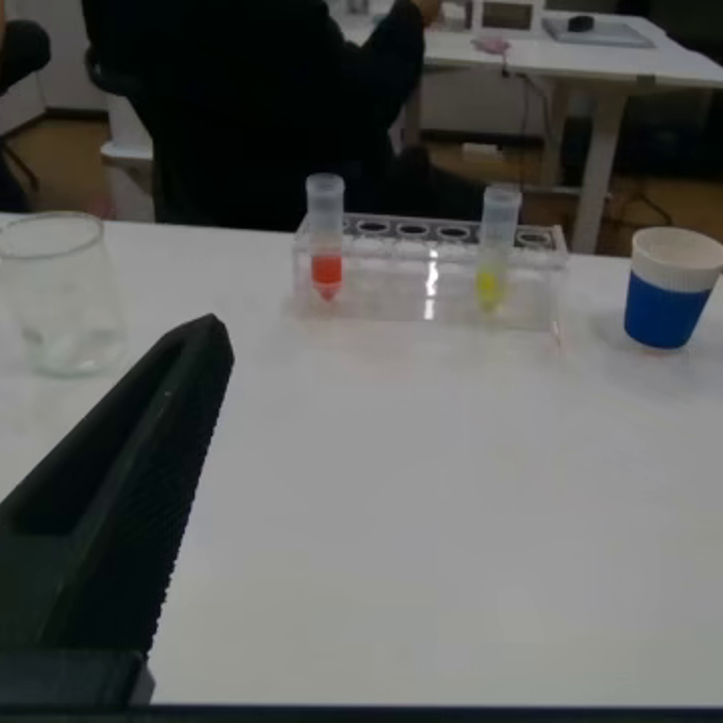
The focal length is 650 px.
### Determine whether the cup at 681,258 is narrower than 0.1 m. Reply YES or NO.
YES

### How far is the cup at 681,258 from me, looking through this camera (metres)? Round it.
0.55

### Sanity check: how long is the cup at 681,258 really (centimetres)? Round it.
10

